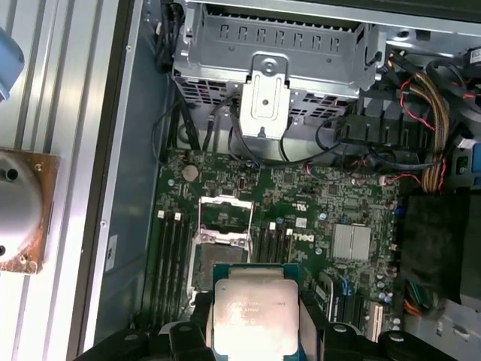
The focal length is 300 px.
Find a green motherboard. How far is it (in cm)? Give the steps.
Pixel: (325, 219)
Endpoints: (150, 238), (390, 245)
Span in pixels = √((390 - 150)² + (245 - 238)²) = 240 px
Real span ≈ 30.3 cm
Depth = focal length × real span / span in pixels = 300 × 30.3 / 240 = 37.9 cm
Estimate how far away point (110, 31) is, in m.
0.413
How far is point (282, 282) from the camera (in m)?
0.151
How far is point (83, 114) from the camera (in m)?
0.406
